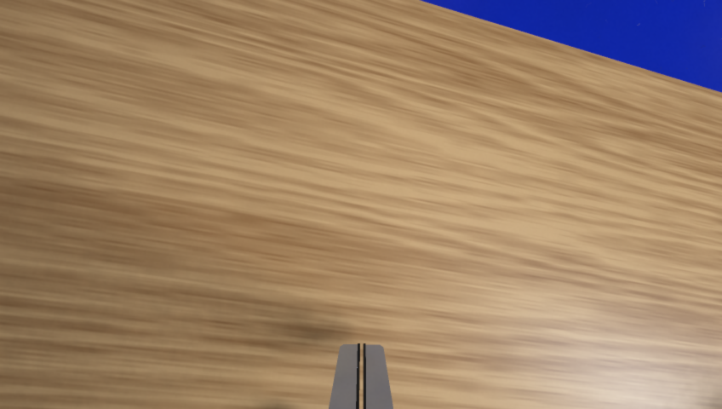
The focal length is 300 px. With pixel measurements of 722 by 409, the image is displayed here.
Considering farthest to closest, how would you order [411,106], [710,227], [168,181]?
[710,227]
[411,106]
[168,181]

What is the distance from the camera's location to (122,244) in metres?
0.10

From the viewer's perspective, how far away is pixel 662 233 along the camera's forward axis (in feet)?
0.47

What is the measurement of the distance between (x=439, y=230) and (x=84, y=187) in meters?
0.13

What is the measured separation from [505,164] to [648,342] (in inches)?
4.03

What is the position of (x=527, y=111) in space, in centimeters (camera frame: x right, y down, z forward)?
(7.7, -4.3, 13.8)

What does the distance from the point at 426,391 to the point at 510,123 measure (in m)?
0.12

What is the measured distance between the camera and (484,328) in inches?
4.73

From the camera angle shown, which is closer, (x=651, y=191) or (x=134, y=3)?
(x=134, y=3)

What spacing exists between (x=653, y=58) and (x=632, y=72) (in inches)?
0.71

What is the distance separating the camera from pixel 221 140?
4.40 inches

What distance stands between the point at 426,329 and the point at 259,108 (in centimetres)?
10.8

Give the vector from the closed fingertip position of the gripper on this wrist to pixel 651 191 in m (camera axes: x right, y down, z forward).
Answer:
(0.141, -0.057, 0.040)

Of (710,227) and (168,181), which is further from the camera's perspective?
(710,227)

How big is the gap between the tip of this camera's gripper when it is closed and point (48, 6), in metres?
0.17

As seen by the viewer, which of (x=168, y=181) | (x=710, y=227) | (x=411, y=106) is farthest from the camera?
(x=710, y=227)

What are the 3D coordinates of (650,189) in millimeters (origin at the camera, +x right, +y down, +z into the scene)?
(141, -7, 144)

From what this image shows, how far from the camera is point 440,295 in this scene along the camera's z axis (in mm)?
119

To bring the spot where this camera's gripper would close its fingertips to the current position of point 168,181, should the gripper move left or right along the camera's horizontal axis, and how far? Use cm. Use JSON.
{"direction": "left", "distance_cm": 6.9}

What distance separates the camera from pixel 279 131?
0.12m

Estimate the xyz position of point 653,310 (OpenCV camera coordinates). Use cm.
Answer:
(13.3, 4.8, 13.5)

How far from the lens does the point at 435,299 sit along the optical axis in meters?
0.12

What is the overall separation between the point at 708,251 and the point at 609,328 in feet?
0.23

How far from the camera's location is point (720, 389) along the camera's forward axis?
13.6 cm

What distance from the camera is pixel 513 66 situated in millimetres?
140
